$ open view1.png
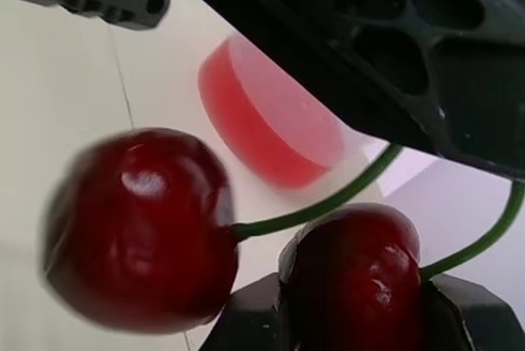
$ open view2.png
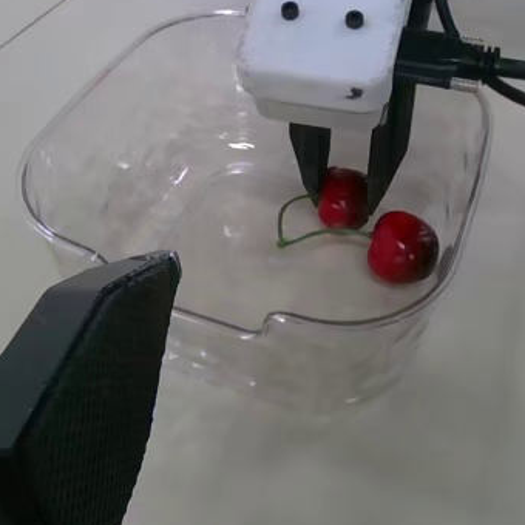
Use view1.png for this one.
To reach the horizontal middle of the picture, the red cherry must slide right.
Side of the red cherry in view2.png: right.
